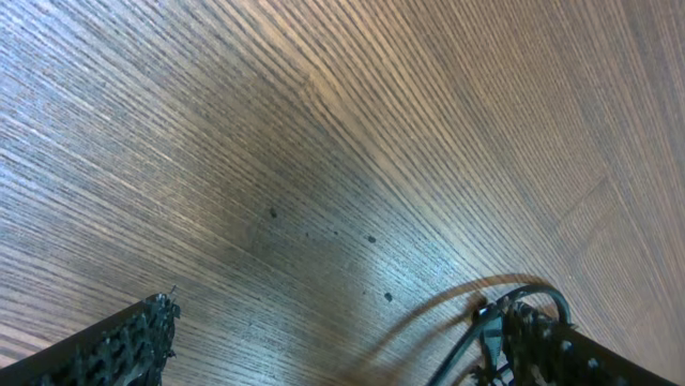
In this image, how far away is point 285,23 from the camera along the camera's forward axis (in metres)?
0.112

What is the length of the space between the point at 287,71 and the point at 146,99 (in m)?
0.045

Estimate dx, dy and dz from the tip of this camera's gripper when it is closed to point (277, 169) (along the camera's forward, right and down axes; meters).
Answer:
(0.033, -0.023, -0.043)

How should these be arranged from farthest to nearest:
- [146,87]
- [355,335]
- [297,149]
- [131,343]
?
[355,335]
[297,149]
[146,87]
[131,343]

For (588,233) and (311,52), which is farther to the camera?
(588,233)

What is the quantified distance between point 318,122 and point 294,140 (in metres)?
0.011

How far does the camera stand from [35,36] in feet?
0.300

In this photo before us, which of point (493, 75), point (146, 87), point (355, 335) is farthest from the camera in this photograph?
point (355, 335)

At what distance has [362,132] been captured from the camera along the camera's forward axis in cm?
13.6

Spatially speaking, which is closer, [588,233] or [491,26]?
[491,26]

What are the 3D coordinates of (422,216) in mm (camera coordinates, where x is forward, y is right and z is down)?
(161, 37, 10)

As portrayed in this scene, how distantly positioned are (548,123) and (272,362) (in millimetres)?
176

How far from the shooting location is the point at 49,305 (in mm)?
116

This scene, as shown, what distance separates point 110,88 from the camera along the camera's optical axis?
101 mm

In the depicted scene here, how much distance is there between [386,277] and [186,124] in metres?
0.109

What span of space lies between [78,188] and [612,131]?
0.818ft

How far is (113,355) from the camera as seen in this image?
72 mm

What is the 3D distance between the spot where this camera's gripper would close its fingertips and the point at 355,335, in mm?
86

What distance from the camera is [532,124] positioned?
0.549ft

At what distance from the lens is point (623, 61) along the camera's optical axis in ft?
0.576

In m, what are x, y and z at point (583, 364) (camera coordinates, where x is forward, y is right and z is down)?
(0.066, 0.046, 0.033)

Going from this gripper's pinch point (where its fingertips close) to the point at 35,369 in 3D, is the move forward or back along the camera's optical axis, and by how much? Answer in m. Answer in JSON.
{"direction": "back", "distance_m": 0.038}

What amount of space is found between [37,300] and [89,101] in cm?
6.9

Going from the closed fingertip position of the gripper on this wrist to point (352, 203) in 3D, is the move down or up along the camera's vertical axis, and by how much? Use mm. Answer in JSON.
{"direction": "up", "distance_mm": 30}

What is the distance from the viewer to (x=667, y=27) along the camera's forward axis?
17.9 cm

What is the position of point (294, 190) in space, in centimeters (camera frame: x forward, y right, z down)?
(13.4, -1.9, -0.2)

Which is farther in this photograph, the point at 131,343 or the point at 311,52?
the point at 311,52
